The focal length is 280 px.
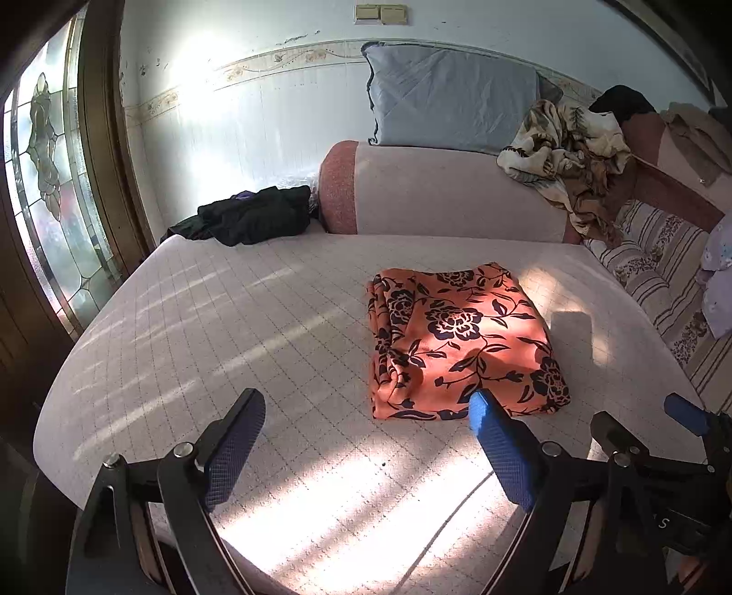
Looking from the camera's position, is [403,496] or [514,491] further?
[403,496]

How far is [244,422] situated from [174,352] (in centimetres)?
36.8

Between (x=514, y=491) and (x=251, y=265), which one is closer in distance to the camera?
(x=514, y=491)

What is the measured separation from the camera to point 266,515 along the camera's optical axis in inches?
7.84

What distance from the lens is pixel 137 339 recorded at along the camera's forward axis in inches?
14.91

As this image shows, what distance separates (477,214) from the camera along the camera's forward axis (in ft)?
2.149

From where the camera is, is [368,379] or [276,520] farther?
[368,379]

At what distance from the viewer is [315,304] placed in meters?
0.450

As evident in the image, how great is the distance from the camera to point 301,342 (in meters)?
0.383

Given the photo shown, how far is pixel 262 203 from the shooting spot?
2.042 ft

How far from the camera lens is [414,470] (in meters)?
0.238

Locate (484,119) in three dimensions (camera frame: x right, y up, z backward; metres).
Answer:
(0.352, 0.575, -0.625)

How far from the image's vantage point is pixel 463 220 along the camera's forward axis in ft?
2.183

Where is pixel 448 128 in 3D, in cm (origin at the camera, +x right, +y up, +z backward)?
(23.6, 53.0, -64.9)

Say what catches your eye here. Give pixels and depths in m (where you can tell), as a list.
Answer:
- blue pillow [452,110]: 0.622 m
- dark garment [251,219]: 0.593 m
- patterned blanket [567,151]: 0.554 m
- glass door [45,201]
- pink bolster [438,193]: 0.642 m
- pink quilted bed [256,321]: 0.417 m

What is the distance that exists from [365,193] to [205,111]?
742 millimetres

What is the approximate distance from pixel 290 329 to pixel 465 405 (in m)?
0.266

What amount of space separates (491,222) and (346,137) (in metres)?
0.549
